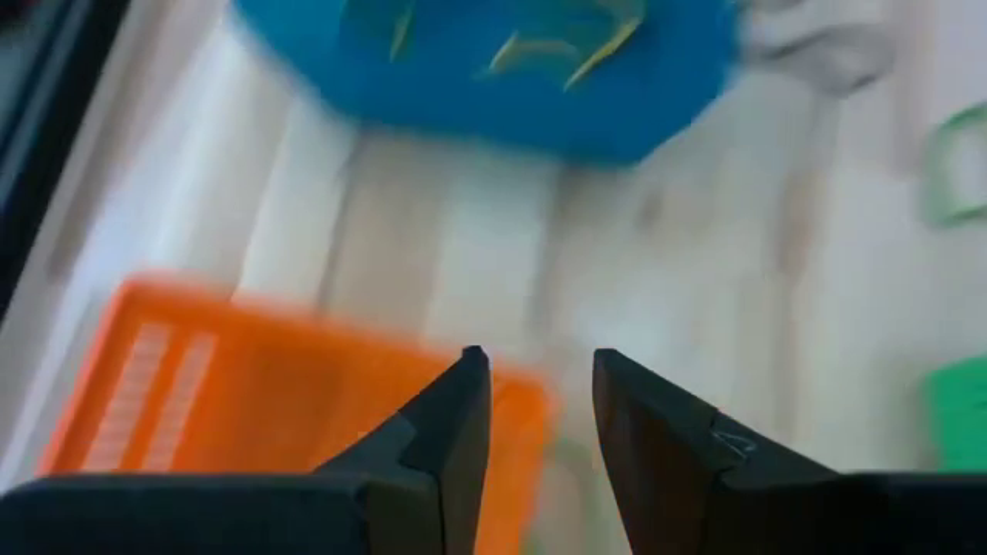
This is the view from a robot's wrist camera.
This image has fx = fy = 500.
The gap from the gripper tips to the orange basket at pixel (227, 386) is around 165 millimeters.
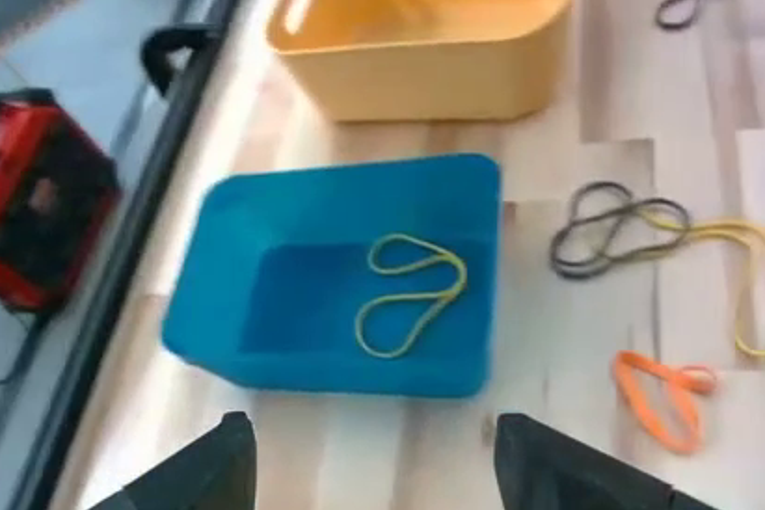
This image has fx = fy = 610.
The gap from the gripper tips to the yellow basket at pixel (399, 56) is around 332 millimeters.
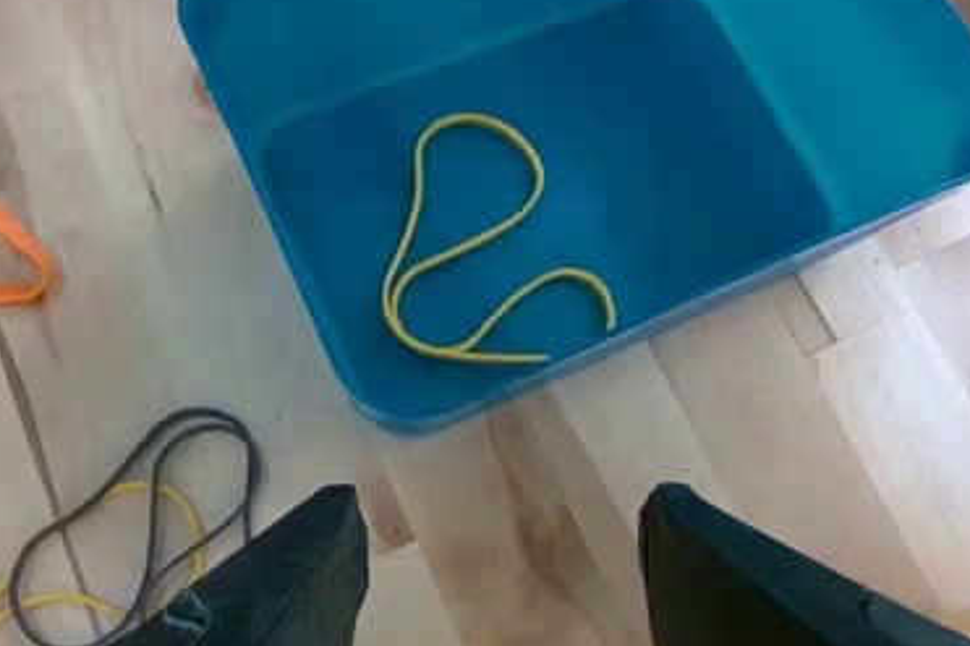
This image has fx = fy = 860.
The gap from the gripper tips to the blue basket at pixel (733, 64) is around 233 millimeters.
